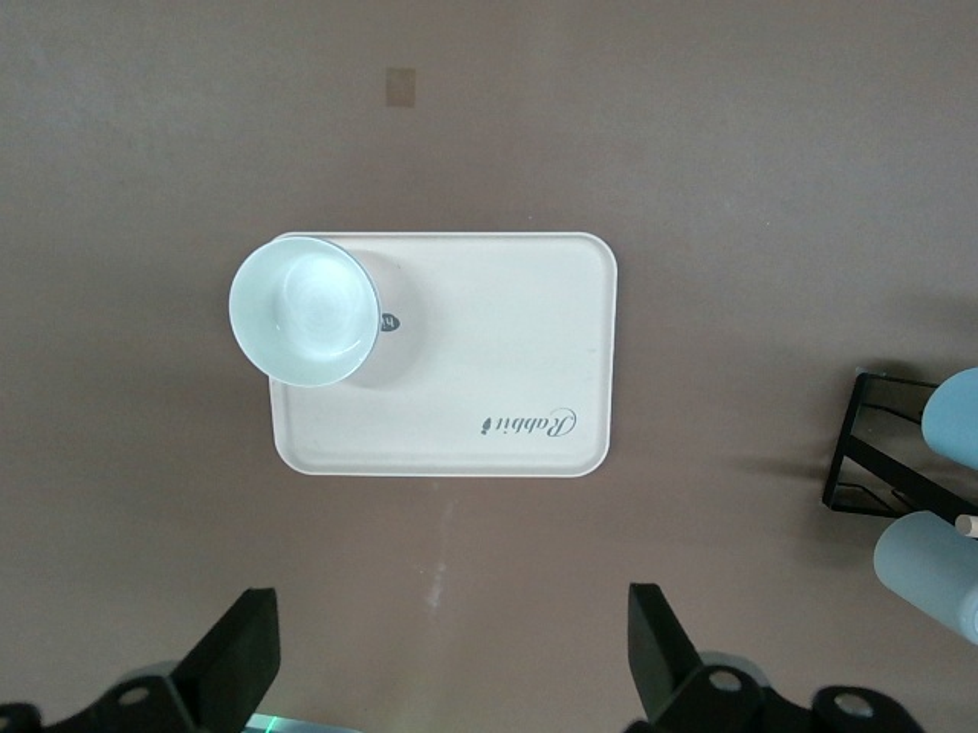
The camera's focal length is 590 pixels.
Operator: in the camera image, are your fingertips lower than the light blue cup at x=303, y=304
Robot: yes
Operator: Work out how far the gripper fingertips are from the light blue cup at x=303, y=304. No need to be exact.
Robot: 389 mm
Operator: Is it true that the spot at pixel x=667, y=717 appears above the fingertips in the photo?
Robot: no
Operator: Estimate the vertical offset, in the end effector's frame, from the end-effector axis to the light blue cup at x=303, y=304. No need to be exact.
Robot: up: 91 mm
